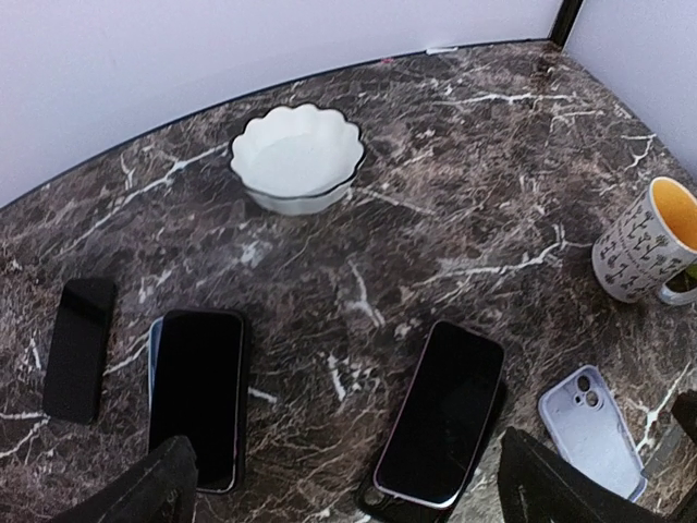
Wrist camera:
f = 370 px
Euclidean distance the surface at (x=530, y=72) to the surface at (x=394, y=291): 0.490m
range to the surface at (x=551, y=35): 0.640m
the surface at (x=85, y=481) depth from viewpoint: 0.245m
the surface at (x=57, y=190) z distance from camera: 0.401m
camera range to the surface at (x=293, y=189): 0.384m
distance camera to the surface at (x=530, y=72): 0.530m
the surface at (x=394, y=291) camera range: 0.338m
